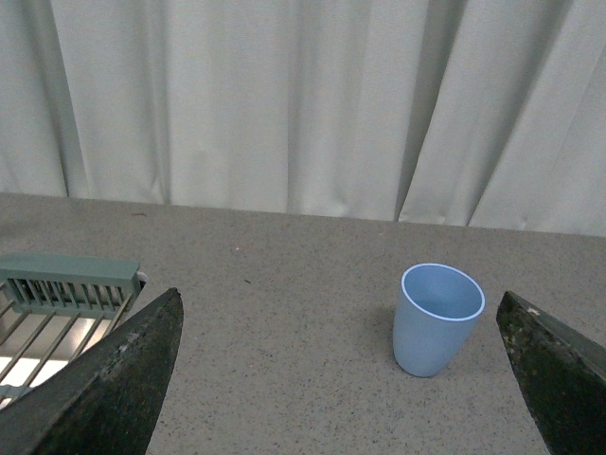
Should the hand be moved left or right to match up with the blue cup? right
Tell me the distance from the viewpoint to the blue cup. Give it in cm. about 41.5 cm
